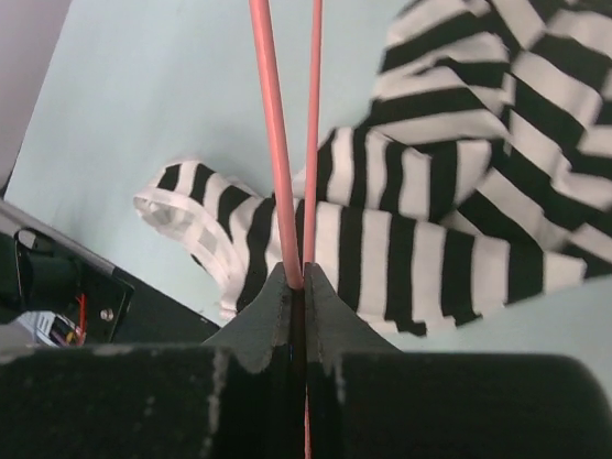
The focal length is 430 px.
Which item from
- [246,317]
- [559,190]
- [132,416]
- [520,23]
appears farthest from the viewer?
[520,23]

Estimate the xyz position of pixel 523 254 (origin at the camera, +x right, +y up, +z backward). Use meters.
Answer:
(0.125, -0.015, -0.248)

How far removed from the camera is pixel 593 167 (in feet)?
0.871

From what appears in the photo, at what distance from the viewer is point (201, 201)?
14.76 inches

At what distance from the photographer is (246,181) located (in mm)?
423

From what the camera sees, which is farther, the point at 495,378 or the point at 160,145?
the point at 160,145

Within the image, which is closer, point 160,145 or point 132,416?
point 132,416

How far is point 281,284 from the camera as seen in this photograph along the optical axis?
0.123 meters

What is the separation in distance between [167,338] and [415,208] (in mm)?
284

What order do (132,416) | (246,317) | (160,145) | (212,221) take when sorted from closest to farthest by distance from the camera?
(132,416) < (246,317) < (212,221) < (160,145)

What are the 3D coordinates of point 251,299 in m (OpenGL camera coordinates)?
(-0.041, -0.053, -0.323)

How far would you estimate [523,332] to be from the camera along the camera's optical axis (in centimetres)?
28.7

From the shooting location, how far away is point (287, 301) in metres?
0.109

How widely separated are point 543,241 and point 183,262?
328 mm

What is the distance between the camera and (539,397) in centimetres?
3.2

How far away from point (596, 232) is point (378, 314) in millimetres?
141

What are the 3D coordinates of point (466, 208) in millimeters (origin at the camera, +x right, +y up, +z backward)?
(114, 15, -305)

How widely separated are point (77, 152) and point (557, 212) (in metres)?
0.562

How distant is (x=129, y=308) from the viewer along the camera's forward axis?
18.52 inches

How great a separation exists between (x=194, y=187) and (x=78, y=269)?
220 mm

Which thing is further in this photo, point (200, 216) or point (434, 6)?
point (200, 216)

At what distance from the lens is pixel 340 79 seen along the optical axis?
1.276 feet
